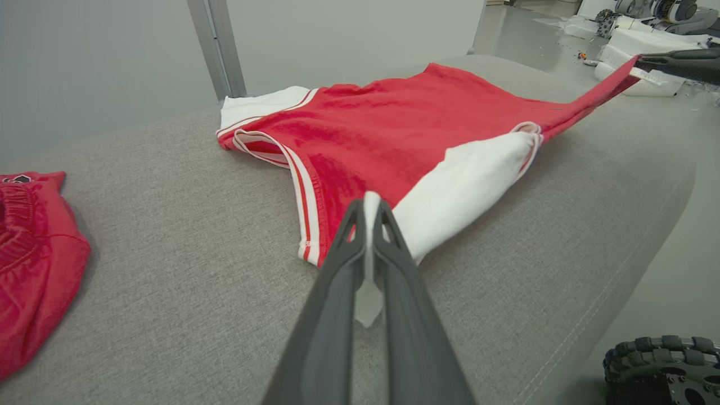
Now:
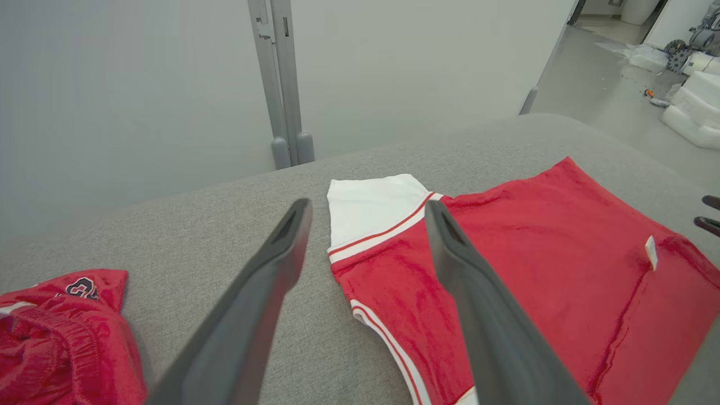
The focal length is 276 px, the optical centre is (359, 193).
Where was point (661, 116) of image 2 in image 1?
[593, 73]
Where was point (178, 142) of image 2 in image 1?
[122, 108]
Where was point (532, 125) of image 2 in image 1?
[455, 59]
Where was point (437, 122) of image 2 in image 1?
hidden
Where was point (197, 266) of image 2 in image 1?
[132, 161]
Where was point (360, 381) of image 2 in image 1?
[279, 212]
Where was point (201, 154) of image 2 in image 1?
[147, 120]
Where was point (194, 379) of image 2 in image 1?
on the gripper
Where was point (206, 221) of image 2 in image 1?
[142, 135]
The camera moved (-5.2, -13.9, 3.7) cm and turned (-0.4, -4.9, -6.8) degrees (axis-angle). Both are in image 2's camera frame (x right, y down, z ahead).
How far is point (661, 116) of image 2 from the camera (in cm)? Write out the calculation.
In image 1: (593, 73)
Lens distortion: too large to triangulate
Estimated depth ≈ 155.1 cm
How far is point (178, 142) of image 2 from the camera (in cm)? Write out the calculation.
In image 1: (122, 108)
Lens distortion: too large to triangulate
Estimated depth ≈ 58.6 cm
